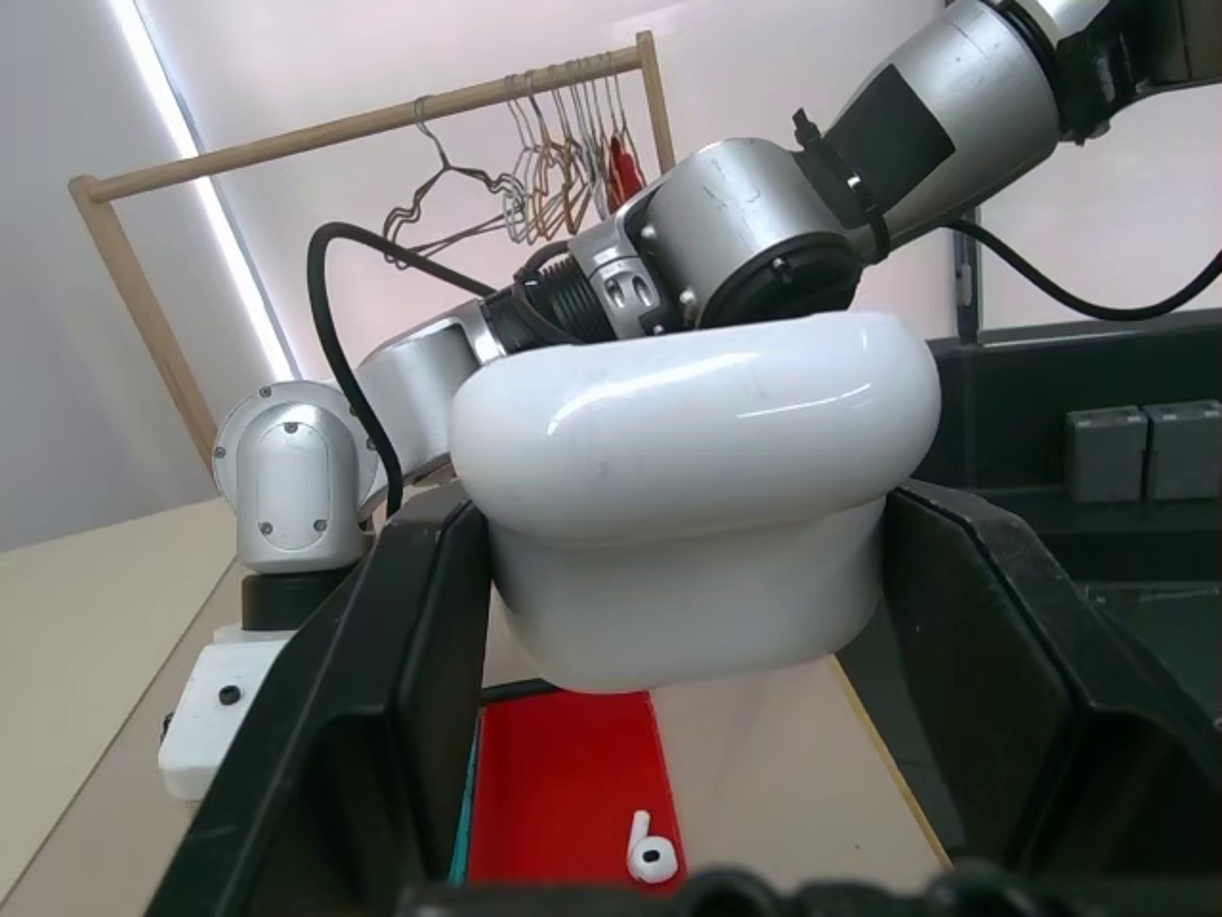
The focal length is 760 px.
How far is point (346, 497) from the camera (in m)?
0.281
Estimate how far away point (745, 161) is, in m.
0.262
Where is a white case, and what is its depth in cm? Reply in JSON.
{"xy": [695, 499], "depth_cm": 7.9}
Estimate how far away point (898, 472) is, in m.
0.082
